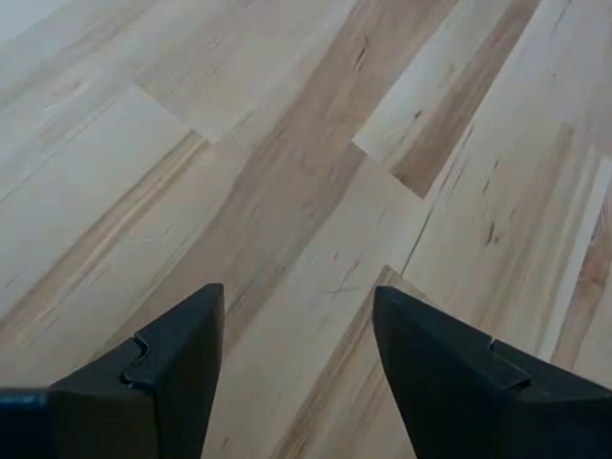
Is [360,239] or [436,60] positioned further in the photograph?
[436,60]

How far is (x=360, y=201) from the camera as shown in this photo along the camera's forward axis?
19.3cm

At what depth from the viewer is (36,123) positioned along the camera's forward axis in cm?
15.2

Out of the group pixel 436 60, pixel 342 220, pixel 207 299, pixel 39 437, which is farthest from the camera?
pixel 436 60

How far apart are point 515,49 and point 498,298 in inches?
6.31

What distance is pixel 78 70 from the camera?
16.5cm

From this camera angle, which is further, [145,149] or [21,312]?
[145,149]

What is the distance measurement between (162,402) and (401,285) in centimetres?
14.2

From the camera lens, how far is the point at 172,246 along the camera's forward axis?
0.156m

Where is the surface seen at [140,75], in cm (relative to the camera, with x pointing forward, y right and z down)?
(17.4, -7.1, -6.6)

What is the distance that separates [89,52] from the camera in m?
0.169

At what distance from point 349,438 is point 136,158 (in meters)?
0.136

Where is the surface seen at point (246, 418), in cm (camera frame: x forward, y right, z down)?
(14.6, -2.1, 6.7)

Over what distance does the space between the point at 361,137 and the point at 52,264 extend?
0.472 feet

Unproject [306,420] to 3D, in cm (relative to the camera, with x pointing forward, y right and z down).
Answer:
(15.4, 0.0, 7.0)

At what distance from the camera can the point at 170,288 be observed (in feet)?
0.495

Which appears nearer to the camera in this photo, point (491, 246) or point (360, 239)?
point (360, 239)

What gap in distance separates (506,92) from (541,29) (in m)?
0.069

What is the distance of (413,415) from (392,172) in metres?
0.135

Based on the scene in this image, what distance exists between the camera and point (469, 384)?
0.069 metres

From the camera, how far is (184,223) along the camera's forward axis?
0.161m

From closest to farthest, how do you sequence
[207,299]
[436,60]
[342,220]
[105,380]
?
[105,380] < [207,299] < [342,220] < [436,60]

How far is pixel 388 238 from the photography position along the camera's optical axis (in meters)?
0.192
